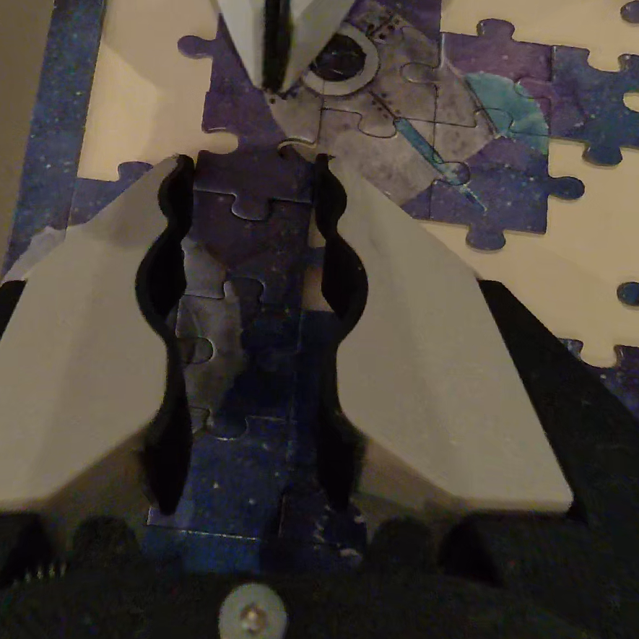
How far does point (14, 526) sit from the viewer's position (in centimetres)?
6.3

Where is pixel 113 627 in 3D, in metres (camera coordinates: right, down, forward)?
(-0.018, 0.026, 0.053)

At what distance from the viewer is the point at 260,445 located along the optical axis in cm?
14.8

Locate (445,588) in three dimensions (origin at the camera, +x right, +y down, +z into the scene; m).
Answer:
(0.011, 0.023, 0.059)

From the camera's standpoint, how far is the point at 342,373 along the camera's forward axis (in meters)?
0.082

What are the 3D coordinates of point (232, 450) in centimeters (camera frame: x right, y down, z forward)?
(-2.2, 3.0, 14.7)

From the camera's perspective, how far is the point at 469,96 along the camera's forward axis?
15.7 centimetres

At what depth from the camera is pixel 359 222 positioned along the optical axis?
10.9 centimetres

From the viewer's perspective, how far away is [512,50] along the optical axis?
0.520 ft

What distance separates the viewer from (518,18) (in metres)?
0.159

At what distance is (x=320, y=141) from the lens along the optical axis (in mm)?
151

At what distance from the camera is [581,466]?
7.4cm
